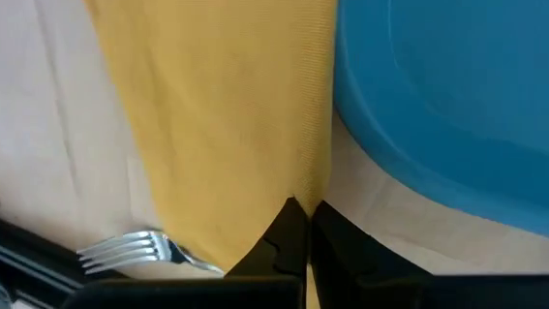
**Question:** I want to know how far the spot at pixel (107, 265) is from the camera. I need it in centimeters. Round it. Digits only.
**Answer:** 22

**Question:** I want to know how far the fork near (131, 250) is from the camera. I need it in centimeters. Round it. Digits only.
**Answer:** 20

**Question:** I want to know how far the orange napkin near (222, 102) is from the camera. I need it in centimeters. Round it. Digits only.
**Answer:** 13

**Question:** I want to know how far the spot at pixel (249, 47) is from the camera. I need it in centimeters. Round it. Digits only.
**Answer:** 12

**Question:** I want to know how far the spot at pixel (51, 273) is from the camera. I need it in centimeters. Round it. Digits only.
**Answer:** 23

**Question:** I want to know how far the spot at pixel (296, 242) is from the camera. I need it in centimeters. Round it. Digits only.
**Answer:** 7

